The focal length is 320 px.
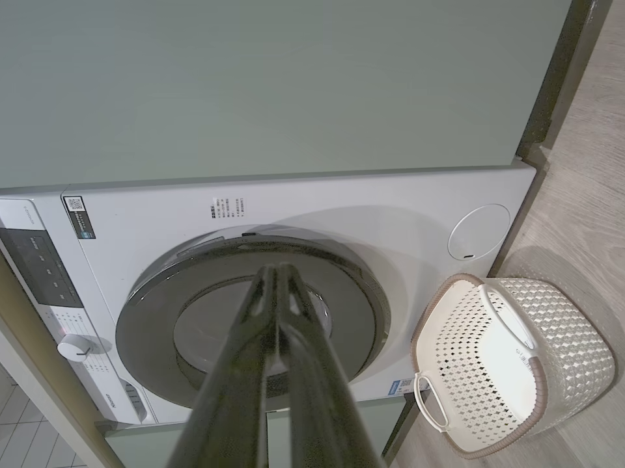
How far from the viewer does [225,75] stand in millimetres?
341

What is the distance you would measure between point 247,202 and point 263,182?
0.120 feet

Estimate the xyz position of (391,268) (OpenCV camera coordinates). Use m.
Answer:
(0.131, 0.058, 0.550)

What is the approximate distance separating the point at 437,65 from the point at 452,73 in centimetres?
2.5

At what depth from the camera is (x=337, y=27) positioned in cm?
34.4

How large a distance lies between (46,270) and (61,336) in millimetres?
157

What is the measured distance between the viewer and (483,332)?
0.643m

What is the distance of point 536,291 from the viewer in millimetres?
483

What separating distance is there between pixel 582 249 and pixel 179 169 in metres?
0.566

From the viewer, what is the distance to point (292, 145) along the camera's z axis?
40.0 cm

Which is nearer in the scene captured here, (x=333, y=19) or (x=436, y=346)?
(x=333, y=19)

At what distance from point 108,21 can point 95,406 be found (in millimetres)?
757

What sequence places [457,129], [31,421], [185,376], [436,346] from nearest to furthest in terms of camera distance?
[457,129]
[185,376]
[436,346]
[31,421]

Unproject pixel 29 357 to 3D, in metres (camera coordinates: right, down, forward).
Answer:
(-0.479, 0.212, 0.481)

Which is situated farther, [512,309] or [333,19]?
[512,309]

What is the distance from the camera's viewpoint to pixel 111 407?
65.1cm

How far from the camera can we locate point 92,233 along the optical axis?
409mm

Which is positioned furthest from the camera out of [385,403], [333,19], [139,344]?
[385,403]

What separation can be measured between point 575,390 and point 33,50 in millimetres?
720

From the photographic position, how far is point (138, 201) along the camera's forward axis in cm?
39.3

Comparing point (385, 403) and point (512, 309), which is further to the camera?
point (385, 403)

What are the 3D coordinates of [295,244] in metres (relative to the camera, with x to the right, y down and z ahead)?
(-0.024, 0.015, 0.445)

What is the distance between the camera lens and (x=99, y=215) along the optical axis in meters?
0.396
